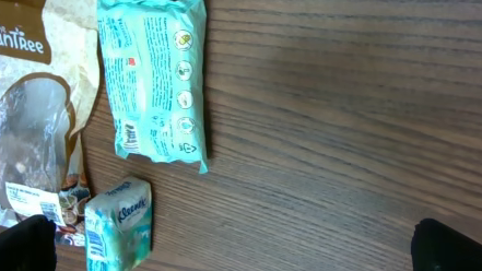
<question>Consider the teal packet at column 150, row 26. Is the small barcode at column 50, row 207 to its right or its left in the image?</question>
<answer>Left.</answer>
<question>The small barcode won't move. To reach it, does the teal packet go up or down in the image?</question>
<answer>Down.</answer>
